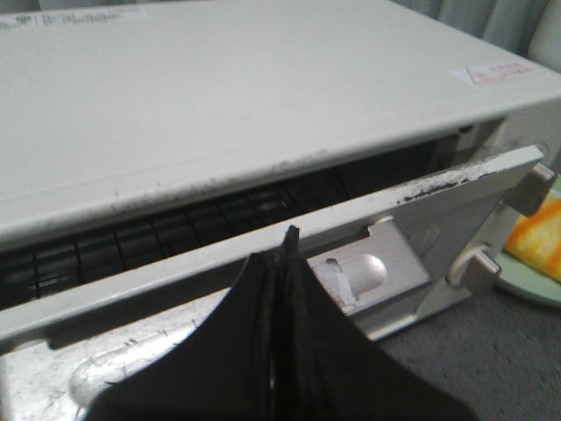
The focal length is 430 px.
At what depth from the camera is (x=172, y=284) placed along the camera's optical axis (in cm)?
12.4

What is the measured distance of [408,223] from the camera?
0.609ft

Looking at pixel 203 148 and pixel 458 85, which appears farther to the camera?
pixel 458 85

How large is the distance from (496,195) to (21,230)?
0.224 meters

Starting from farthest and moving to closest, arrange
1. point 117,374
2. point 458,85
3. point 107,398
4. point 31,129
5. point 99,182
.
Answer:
point 458,85 → point 31,129 → point 99,182 → point 117,374 → point 107,398

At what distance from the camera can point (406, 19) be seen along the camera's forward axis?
11.91 inches

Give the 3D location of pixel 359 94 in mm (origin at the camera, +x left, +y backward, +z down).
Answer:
(-37, -204, -46)

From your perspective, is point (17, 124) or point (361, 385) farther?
point (17, 124)

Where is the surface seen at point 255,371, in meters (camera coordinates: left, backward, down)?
(0.004, -0.066, 0.028)

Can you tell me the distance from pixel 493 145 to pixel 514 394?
19.7cm

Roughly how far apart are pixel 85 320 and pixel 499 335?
32.6 centimetres

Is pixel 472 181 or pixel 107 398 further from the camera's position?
pixel 472 181

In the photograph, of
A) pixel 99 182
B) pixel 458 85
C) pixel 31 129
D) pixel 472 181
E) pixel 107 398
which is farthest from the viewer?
pixel 458 85

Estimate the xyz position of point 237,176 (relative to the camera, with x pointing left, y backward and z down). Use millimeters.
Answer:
(15, -147, -5)

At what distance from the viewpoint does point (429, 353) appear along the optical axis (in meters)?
0.325

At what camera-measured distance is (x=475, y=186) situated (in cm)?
19.1

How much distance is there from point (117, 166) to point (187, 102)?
2.08 inches

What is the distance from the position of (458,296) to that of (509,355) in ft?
0.209

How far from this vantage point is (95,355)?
0.115 m

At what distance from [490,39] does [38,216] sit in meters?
0.792

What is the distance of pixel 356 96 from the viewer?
20.2 centimetres

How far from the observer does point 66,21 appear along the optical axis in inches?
9.98

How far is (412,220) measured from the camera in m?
0.183
